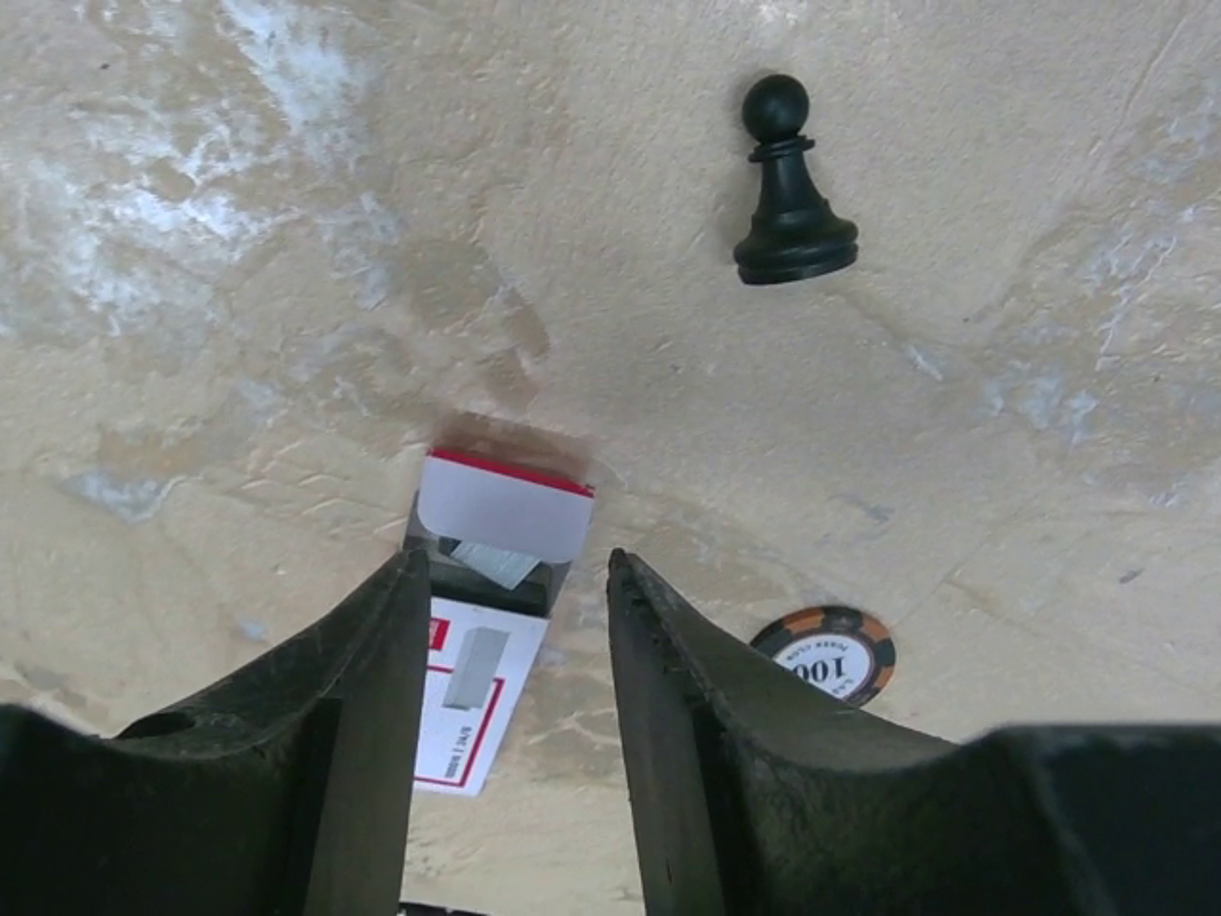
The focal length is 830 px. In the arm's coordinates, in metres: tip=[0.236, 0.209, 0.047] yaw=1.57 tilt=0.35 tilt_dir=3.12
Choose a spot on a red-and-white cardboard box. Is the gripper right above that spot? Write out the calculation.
Red-and-white cardboard box: pixel (512, 510)
Spot straight below the gripper: (514, 529)
Offset right in the image ≈ -0.001 m
Offset up in the image ≈ 0.005 m
Image right, in the arm's axes = (cos(yaw), sin(yaw)) = (cos(1.57), sin(1.57)) = (0.001, 1.000)
Image up, in the arm's axes = (-sin(yaw), cos(yaw)) = (-1.000, 0.001)
Move = offset right × image right + offset up × image up = -0.001 × (0.001, 1.000) + 0.005 × (-1.000, 0.001) = (-0.005, -0.001) m
Goal = tip + move = (0.236, 0.209) + (-0.005, -0.001) = (0.231, 0.208) m
Distance to move = √((-0.005)² + (-0.001)²) = 0.005 m
Lined up (within 0.02 m)? 0.005 < 0.02, so yes
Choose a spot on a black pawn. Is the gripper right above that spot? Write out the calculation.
Black pawn: pixel (798, 247)
Spot straight below the gripper: (514, 529)
Offset right in the image ≈ 0.047 m
Offset up in the image ≈ 0.061 m
Image right, in the arm's axes = (cos(yaw), sin(yaw)) = (cos(1.57), sin(1.57)) = (0.001, 1.000)
Image up, in the arm's axes = (-sin(yaw), cos(yaw)) = (-1.000, 0.001)
Move = offset right × image right + offset up × image up = 0.047 × (0.001, 1.000) + 0.061 × (-1.000, 0.001) = (-0.061, 0.047) m
Goal = tip + move = (0.236, 0.209) + (-0.061, 0.047) = (0.175, 0.256) m
Distance to move = √((-0.061)² + 0.047²) = 0.077 m
Lined up (within 0.02 m)? 0.077 ≥ 0.02, so no
